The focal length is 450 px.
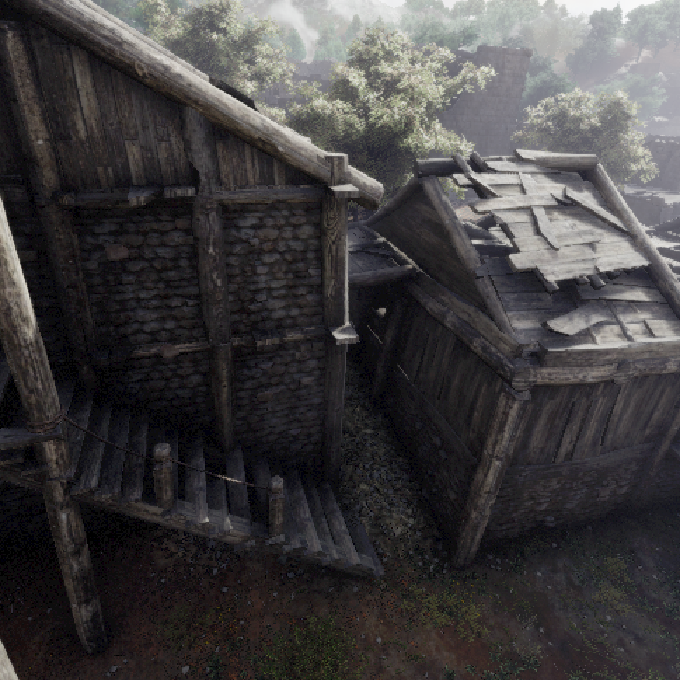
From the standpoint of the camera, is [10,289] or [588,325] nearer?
[10,289]

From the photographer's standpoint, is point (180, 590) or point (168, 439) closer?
point (168, 439)

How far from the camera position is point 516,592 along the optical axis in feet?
34.5

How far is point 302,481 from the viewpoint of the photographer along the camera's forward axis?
1133cm

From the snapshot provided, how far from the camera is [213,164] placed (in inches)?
287

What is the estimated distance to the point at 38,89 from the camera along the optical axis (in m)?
6.03

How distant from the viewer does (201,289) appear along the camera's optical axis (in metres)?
8.21

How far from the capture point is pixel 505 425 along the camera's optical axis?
929cm

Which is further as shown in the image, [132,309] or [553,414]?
[553,414]

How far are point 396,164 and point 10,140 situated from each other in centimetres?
1616

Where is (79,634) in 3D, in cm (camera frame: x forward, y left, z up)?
(825, 470, -525)

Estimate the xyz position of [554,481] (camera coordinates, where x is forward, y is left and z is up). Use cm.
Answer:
(1091, -492, -322)

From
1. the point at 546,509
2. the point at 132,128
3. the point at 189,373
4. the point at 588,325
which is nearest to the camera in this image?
the point at 132,128

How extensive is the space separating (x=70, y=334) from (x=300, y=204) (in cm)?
477

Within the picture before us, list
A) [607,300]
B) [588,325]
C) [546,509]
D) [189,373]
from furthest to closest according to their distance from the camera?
1. [546,509]
2. [607,300]
3. [588,325]
4. [189,373]

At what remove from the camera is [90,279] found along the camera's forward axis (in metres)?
7.56

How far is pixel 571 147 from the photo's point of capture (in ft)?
81.9

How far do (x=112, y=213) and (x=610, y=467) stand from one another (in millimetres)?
12115

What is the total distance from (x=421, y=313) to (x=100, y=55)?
9.09 meters

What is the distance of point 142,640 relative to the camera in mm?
8924

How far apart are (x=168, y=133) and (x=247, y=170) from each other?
1.38 meters

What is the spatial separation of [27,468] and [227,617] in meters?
5.33

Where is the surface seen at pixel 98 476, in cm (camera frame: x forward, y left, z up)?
(701, 379, -210)
